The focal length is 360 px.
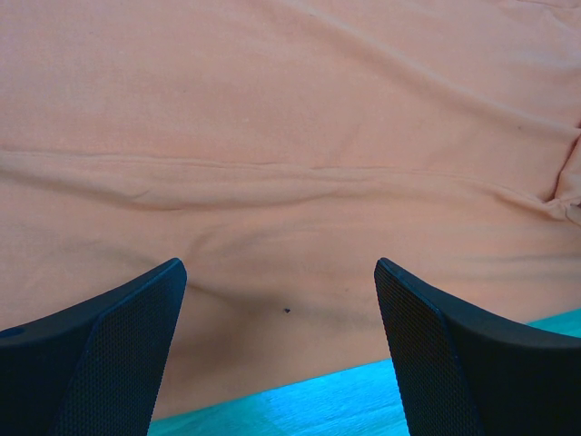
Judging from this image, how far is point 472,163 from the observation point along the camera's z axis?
26.3cm

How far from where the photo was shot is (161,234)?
0.182m

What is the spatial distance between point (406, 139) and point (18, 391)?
0.239 metres

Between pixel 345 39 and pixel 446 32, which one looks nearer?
pixel 345 39

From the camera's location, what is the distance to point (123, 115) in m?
0.185

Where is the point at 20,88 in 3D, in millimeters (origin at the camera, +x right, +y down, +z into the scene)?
(-133, -65, 171)

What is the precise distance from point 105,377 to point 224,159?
0.442 feet

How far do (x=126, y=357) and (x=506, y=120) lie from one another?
308 millimetres

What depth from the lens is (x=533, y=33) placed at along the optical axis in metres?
0.313

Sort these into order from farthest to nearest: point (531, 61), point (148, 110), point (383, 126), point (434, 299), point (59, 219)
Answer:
point (531, 61) → point (383, 126) → point (148, 110) → point (59, 219) → point (434, 299)

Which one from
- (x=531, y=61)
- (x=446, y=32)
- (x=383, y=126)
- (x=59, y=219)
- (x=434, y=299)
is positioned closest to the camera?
(x=434, y=299)

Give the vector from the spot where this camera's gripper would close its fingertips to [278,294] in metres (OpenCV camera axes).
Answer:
(-0.002, 0.021, 0.049)

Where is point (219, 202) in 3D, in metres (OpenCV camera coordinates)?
(-0.040, -0.011, 0.195)

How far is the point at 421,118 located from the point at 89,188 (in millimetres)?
216

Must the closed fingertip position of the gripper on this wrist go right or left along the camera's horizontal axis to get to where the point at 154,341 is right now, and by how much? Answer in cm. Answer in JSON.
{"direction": "left", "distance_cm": 4.0}

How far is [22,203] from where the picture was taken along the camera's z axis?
0.537 feet

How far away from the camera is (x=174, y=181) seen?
0.619 ft

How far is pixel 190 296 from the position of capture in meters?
0.182

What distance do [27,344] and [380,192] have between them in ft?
0.664

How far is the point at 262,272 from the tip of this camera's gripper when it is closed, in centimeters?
5.0

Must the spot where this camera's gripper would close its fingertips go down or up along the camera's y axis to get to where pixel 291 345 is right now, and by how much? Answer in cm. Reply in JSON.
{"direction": "down", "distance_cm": 4.9}

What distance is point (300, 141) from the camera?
0.715 ft

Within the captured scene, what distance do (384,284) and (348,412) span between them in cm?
10.5

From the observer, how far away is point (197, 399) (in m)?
0.175

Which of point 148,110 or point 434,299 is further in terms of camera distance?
point 148,110

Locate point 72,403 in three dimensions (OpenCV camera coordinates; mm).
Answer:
(-47, 39, 75)
